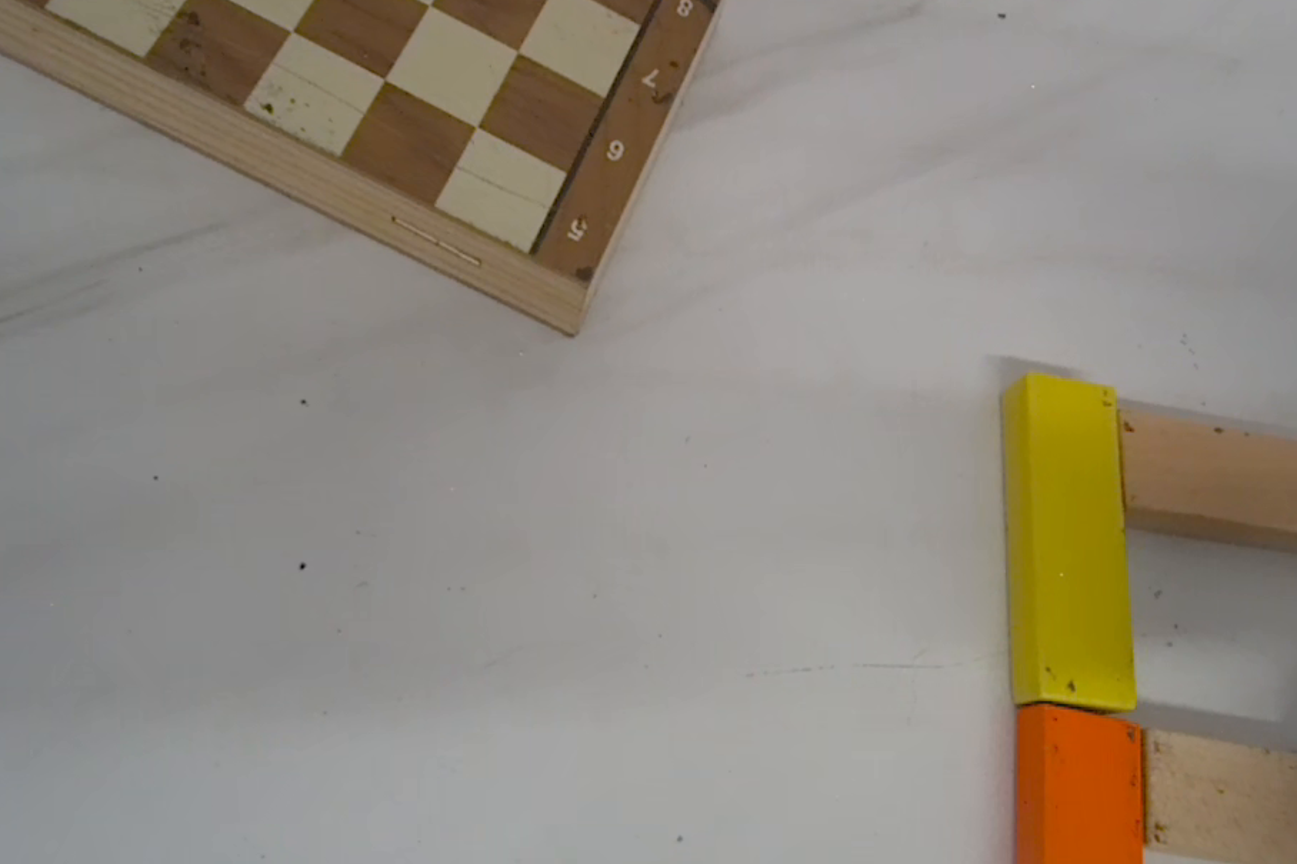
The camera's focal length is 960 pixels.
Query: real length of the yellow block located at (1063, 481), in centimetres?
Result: 8.8
